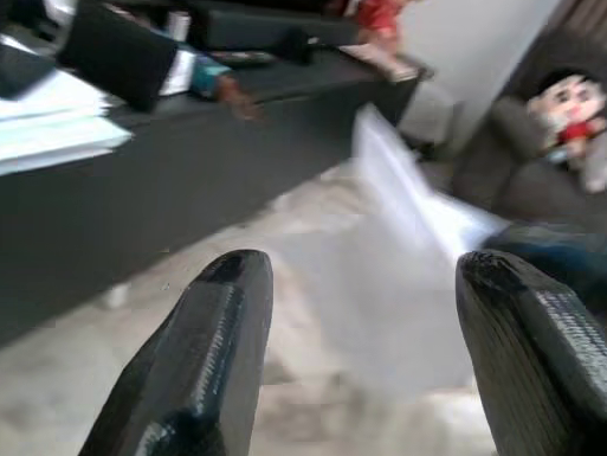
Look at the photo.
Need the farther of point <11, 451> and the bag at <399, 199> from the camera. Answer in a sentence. Of point <11, 451> and the bag at <399, 199>, the more remote from the camera is point <11, 451>.
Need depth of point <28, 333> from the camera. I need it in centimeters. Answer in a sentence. Point <28, 333> has a depth from the camera of 72 centimeters.
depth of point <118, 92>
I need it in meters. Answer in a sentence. Seen from the camera, point <118, 92> lies at a depth of 0.67 meters.
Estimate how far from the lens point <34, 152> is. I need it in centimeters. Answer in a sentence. The camera is separated from point <34, 152> by 48 centimeters.
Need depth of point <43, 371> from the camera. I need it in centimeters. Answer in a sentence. The camera sees point <43, 371> at a depth of 90 centimeters.
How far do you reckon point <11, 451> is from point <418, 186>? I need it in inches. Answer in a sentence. The Euclidean distance from point <11, 451> to point <418, 186> measures 37 inches.
